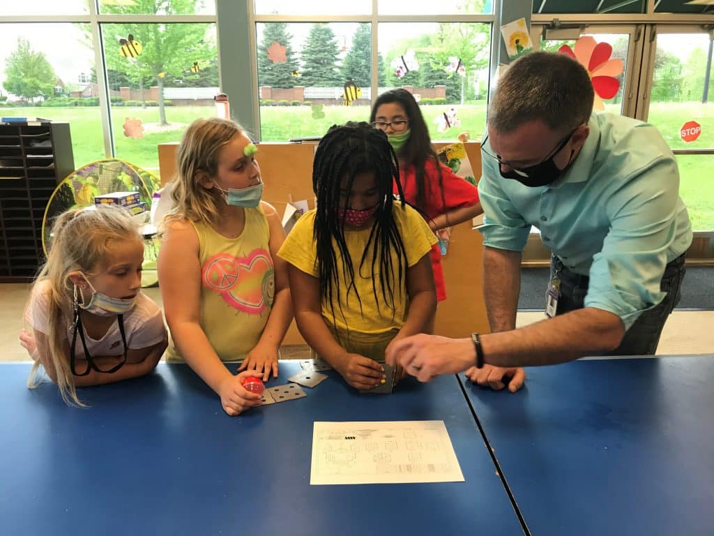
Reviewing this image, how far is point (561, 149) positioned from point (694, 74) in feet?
14.8

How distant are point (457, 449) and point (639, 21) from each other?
15.5 feet

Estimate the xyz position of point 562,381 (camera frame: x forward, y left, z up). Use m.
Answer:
(1.31, -0.50, -0.27)

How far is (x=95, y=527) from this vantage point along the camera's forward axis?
0.84 m

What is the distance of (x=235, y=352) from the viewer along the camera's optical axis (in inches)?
59.0

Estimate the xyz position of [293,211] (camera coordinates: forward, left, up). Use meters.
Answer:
(2.81, 0.33, 0.30)

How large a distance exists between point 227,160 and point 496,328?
2.88ft

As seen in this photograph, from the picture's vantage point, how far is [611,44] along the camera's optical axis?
458 centimetres

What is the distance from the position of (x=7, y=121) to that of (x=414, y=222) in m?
3.98

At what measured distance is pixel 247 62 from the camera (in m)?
4.40

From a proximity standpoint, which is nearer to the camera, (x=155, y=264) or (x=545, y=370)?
(x=545, y=370)

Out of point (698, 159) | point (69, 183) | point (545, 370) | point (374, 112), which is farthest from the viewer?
point (698, 159)

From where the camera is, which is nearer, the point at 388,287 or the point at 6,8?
the point at 388,287

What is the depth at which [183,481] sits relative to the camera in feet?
3.09

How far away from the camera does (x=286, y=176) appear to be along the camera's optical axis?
2826mm

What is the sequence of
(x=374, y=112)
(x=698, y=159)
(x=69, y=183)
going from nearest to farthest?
(x=374, y=112) < (x=69, y=183) < (x=698, y=159)

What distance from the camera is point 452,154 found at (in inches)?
108

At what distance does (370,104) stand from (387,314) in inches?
138

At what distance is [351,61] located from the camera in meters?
4.56

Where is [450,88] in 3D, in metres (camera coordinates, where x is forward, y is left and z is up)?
(4.64, -0.80, 1.53)

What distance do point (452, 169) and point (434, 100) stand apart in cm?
214

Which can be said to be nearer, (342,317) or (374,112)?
(342,317)

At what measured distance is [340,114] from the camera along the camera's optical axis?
4.67 m
